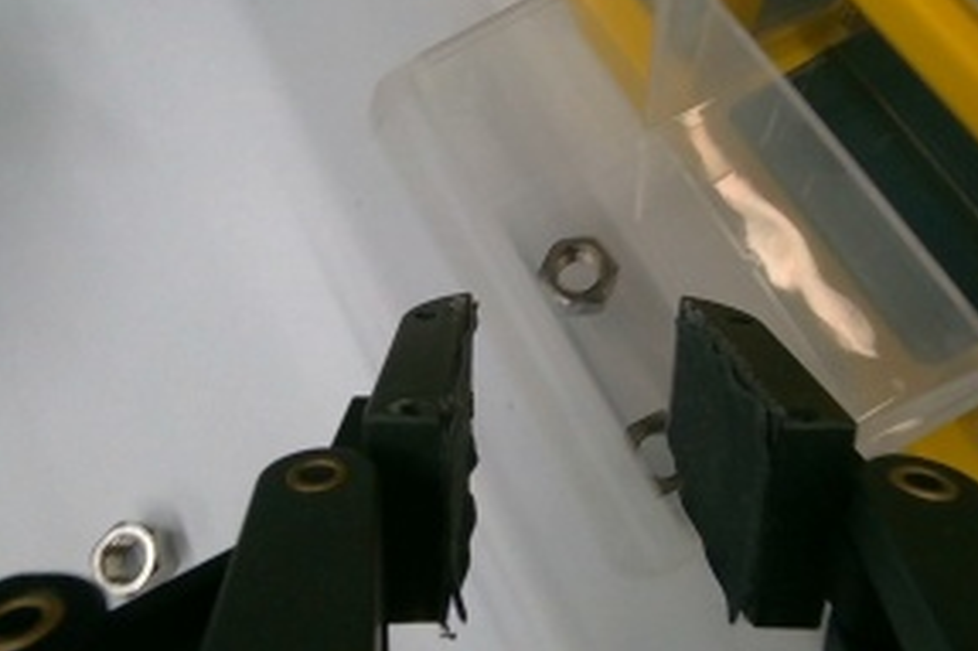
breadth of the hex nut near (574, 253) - 2 cm
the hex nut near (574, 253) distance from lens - 22 cm
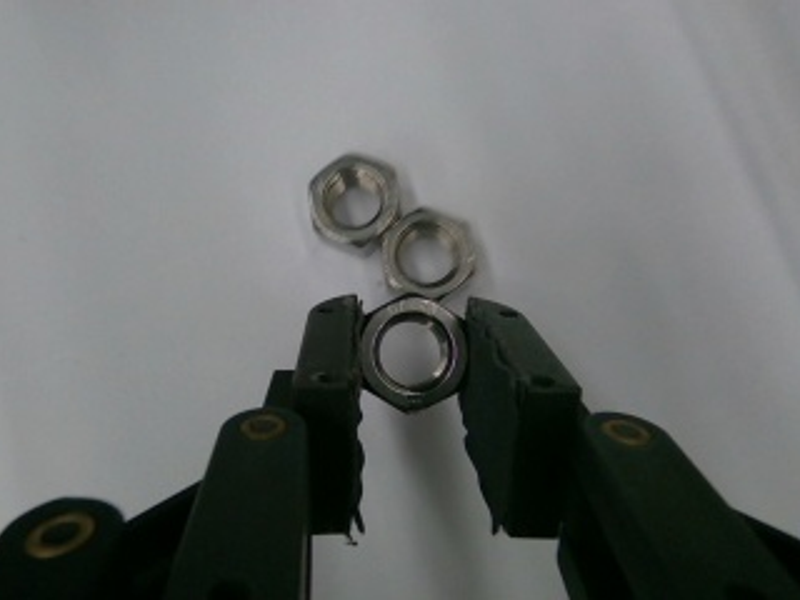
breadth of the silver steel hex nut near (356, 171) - 2 cm
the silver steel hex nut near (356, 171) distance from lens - 13 cm
